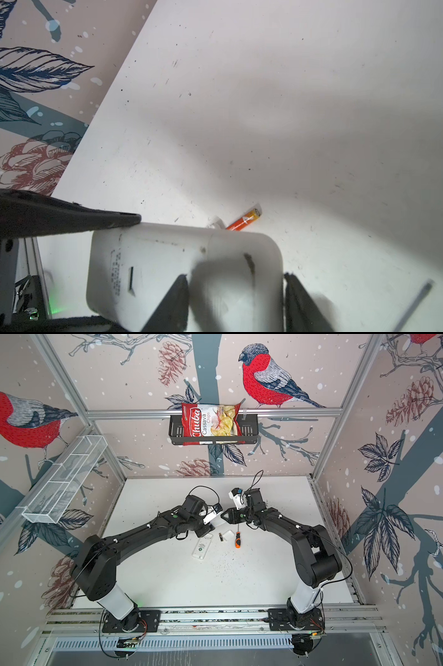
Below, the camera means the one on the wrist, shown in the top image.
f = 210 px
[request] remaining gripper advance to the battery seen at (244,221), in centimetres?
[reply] Looks like 11.9 cm.
